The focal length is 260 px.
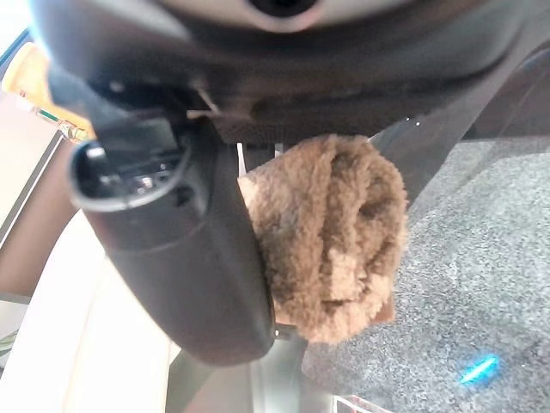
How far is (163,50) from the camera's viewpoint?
44mm

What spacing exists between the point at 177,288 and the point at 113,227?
0.021 metres

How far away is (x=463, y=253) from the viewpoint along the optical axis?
41.5 centimetres

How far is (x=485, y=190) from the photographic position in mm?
428

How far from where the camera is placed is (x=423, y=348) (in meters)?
0.391

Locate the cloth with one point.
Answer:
[332, 232]

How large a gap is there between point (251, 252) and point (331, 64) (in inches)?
1.88

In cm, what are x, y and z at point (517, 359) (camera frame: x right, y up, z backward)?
(31.1, -18.4, -32.4)

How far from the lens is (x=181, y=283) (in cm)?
6.4

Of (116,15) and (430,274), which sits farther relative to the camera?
(430,274)

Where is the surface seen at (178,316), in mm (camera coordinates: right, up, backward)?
(-26, -27, -70)

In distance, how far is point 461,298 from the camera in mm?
391

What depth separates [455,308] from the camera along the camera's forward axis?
390 mm

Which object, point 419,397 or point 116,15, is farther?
point 419,397

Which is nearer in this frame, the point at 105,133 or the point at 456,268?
the point at 105,133

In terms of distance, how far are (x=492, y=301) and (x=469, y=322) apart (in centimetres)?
4.4

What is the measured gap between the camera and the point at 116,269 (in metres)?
0.062

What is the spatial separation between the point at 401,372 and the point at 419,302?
10.9 centimetres
